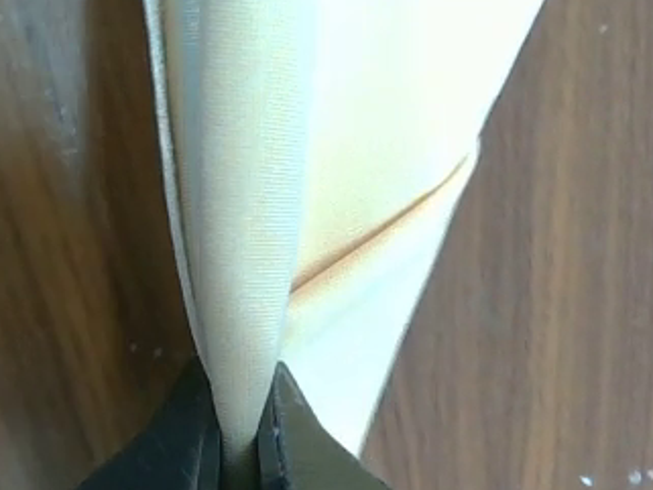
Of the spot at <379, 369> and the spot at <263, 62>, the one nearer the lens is the spot at <263, 62>.
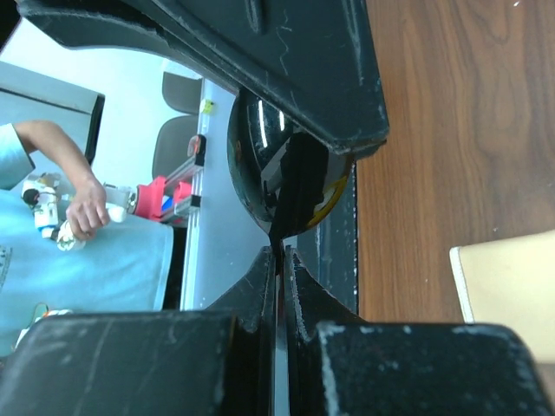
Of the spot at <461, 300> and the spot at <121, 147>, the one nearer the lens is the spot at <461, 300>.
